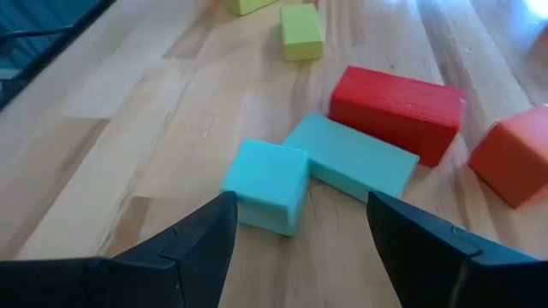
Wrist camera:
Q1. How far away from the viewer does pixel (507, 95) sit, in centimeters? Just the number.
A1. 16.8

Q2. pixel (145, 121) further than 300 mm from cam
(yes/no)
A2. no

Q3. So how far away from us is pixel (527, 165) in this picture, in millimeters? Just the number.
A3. 112

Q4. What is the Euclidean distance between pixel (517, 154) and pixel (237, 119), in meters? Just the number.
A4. 0.142

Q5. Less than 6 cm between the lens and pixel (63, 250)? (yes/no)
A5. no

